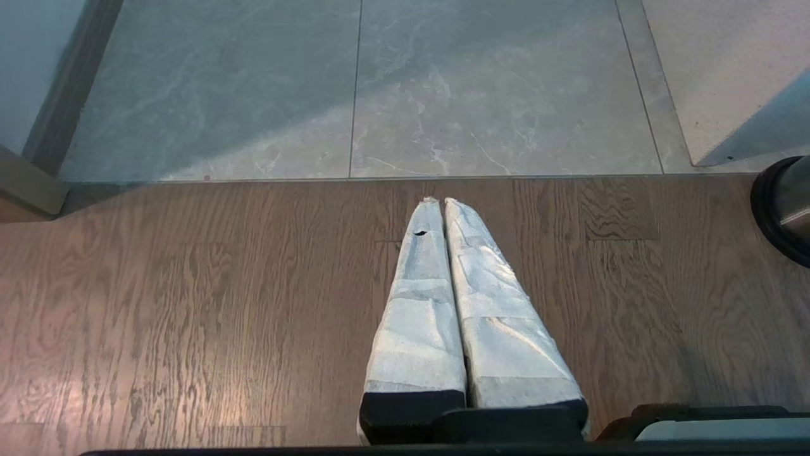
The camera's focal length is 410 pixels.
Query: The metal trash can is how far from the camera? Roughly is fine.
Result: Approximately 732 mm.
